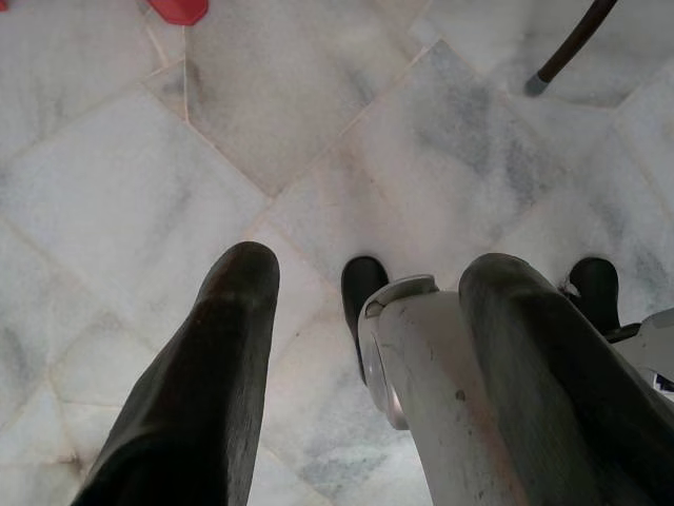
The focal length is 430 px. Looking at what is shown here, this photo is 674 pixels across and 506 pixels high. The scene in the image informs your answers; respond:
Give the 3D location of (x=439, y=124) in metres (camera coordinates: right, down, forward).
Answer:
(0.148, -0.185, 0.621)

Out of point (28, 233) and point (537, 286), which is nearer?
point (537, 286)

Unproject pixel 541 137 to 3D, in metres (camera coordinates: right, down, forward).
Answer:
(0.298, -0.167, 0.620)

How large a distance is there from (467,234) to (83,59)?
61.8 centimetres

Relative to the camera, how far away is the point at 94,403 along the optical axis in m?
0.649

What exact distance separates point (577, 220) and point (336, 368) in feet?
1.372

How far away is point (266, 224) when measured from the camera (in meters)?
0.629

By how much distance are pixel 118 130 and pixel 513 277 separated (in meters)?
0.675

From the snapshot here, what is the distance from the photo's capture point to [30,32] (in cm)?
62.3

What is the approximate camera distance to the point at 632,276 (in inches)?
24.75

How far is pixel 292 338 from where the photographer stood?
634 mm

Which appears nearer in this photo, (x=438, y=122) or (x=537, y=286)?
(x=537, y=286)

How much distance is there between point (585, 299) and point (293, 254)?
0.426m

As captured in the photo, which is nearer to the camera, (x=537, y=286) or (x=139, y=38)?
(x=537, y=286)

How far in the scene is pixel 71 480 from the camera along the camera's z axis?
2.153 feet

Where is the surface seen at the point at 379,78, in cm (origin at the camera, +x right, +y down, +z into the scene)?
(6.0, -25.1, 61.8)

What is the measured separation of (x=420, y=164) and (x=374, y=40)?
0.628 ft

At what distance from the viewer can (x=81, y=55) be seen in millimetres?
622

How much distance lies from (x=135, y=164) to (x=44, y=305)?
25.4 cm

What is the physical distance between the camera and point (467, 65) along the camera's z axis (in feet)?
2.020

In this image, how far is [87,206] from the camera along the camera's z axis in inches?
24.96
